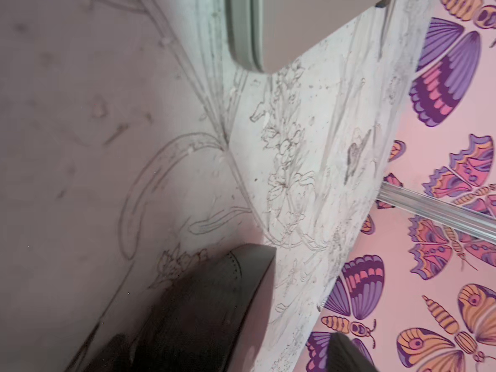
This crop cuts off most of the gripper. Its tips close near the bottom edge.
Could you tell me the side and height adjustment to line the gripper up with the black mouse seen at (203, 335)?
Left by 0.3 in, up by 0.4 in.
